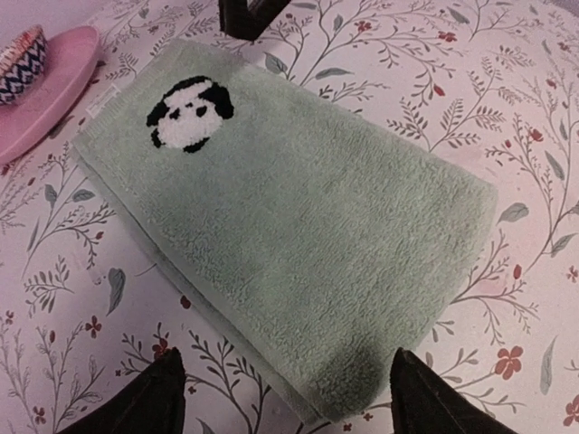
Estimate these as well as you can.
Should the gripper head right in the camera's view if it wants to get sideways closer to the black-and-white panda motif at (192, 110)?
no
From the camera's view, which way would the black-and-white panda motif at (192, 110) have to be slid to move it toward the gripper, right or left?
right
